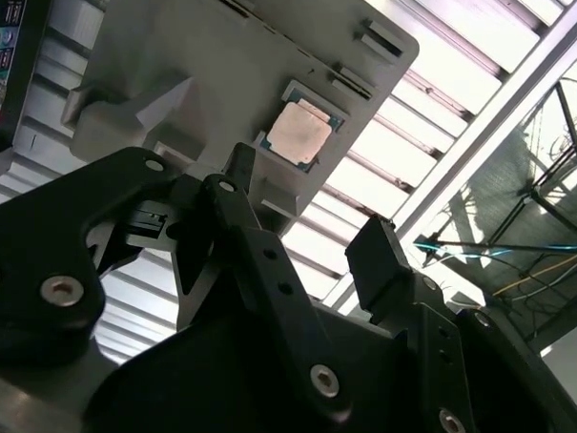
line length the cpu at (300, 134) to the fixture at (220, 66) ... 3 inches
greater camera distance (the fixture at (220, 66), the spot at pixel (333, 322)) ... The fixture at (220, 66)
the spot at pixel (515, 187) distance from lens ... 50 inches
